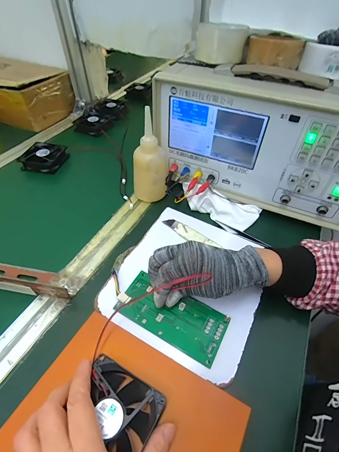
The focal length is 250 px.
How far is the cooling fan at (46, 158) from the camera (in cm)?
55.2
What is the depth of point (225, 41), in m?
0.389
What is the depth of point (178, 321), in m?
0.305
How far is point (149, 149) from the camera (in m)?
0.407
